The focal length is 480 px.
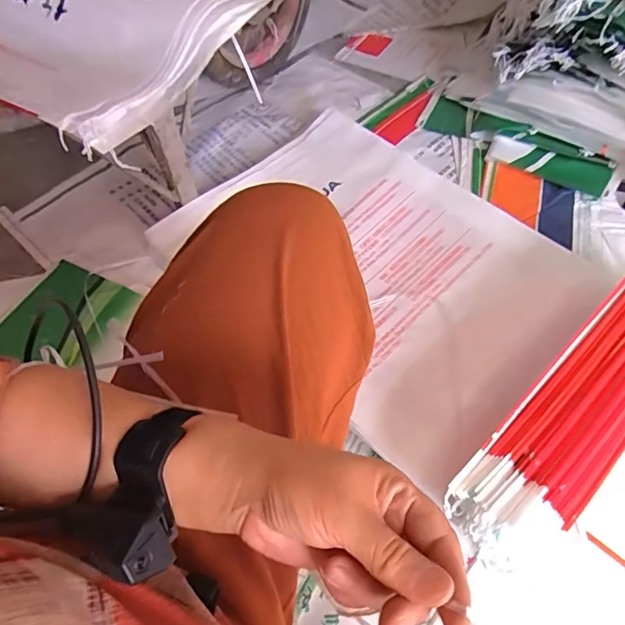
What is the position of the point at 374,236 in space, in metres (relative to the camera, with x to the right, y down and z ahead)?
(0.121, -0.141, 0.944)

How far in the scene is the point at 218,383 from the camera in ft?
1.23

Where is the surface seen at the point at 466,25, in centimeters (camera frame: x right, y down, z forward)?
(42.8, -77.7, 138.8)

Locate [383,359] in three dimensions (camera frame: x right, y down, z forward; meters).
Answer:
(0.120, 0.081, 0.790)

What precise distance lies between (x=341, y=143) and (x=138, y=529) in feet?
3.23

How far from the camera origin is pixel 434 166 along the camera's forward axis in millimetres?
1074

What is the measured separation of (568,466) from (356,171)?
717mm

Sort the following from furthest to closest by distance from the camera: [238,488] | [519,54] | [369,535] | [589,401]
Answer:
1. [519,54]
2. [589,401]
3. [238,488]
4. [369,535]

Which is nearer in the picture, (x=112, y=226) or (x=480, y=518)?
(x=480, y=518)

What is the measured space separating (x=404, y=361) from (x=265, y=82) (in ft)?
2.86

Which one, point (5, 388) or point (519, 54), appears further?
point (519, 54)

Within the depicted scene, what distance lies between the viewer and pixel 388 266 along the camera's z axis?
904mm

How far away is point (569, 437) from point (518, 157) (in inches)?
26.78

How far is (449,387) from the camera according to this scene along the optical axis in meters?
0.75

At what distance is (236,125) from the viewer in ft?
3.90

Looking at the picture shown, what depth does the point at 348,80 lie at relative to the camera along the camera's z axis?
1273 mm

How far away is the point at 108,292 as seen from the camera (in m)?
0.94

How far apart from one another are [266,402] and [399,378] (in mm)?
443

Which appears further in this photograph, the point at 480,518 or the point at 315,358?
the point at 480,518

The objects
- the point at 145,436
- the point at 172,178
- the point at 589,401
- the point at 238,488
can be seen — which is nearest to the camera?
the point at 238,488

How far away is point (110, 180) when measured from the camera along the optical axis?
107.5 centimetres

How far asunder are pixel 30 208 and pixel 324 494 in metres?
1.04

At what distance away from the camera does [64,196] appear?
1.08m
